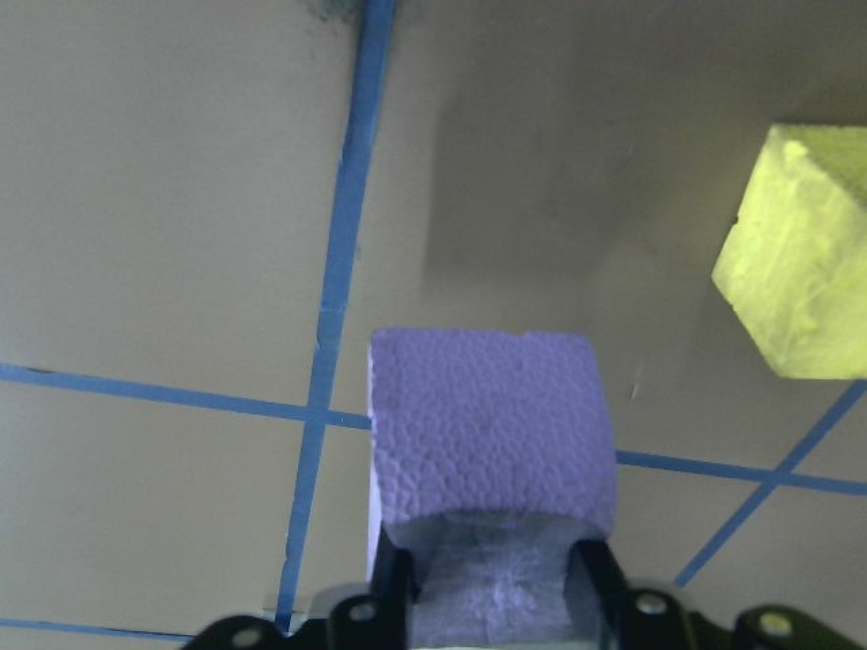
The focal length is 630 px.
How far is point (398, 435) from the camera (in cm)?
14.3
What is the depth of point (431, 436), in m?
0.143
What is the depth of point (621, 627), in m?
0.107
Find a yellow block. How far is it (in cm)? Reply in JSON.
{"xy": [790, 271], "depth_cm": 19.3}
